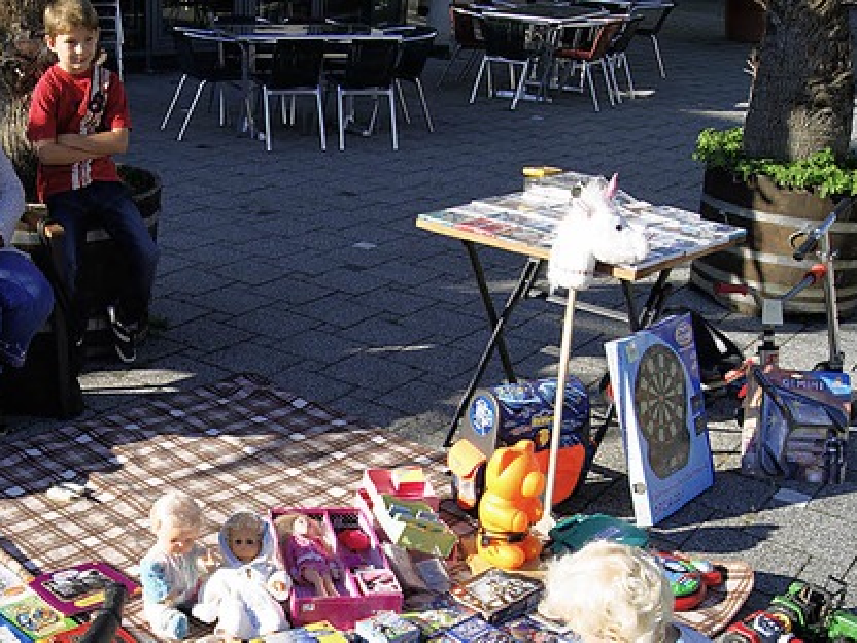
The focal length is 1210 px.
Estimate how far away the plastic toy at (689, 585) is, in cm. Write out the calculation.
Opposite edges: (653, 553), (723, 584)
Physical span ≈ 22.0 cm
Span in the image = √((723 − 653)² + (584 − 553)²) = 77 px
Depth = focal length × physical span / span in the image = 1210 × 22.0 / 77 = 345.7 cm
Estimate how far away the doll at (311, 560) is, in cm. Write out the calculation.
Opposite edges: (303, 514), (320, 597)
Physical span ≈ 23.9 cm
Span in the image = √((320 − 303)² + (597 − 514)²) = 85 px
Depth = focal length × physical span / span in the image = 1210 × 23.9 / 85 = 340.2 cm
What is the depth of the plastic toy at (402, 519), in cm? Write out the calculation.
Opposite edges: (396, 467), (442, 560)
Physical span ≈ 31.4 cm
Span in the image = √((442 − 396)² + (560 − 467)²) = 104 px
Depth = focal length × physical span / span in the image = 1210 × 31.4 / 104 = 365.3 cm
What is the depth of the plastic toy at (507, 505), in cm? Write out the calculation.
Opposite edges: (521, 440), (511, 570)
Physical span ≈ 39.5 cm
Span in the image = √((521 − 511)² + (570 − 440)²) = 130 px
Depth = focal length × physical span / span in the image = 1210 × 39.5 / 130 = 367.7 cm
